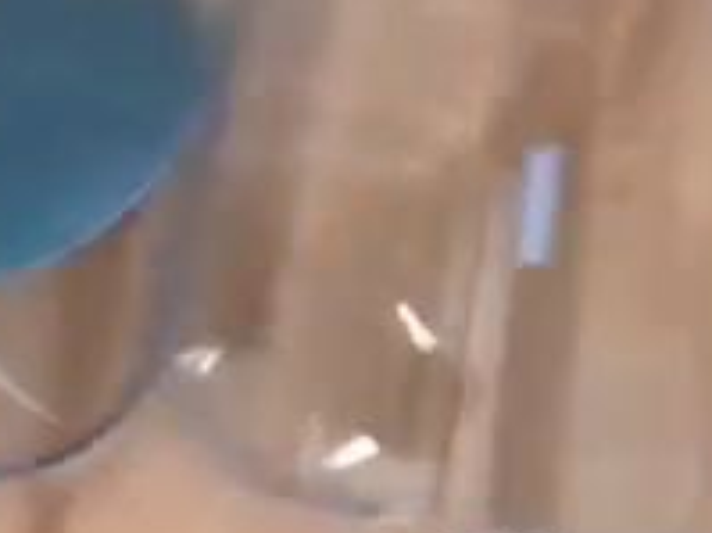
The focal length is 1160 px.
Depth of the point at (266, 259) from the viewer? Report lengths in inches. About 13.8 inches
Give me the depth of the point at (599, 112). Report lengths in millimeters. About 382 millimeters
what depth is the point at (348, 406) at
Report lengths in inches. About 13.3 inches
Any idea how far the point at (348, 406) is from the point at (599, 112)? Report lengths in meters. About 0.130 meters
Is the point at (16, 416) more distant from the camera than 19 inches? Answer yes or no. No
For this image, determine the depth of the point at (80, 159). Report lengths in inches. About 12.8 inches
